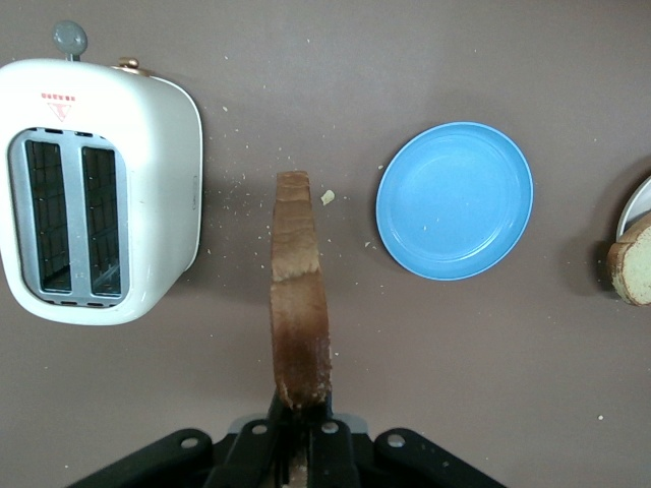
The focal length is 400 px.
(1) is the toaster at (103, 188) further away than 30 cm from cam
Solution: yes
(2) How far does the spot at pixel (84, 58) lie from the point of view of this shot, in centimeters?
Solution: 42.7 cm
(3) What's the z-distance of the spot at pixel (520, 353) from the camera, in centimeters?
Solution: 58.7 cm
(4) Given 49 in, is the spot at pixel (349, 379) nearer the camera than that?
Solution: yes
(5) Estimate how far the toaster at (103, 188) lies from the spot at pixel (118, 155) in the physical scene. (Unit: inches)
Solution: 2.5 in
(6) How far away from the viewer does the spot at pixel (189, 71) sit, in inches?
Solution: 17.3 in
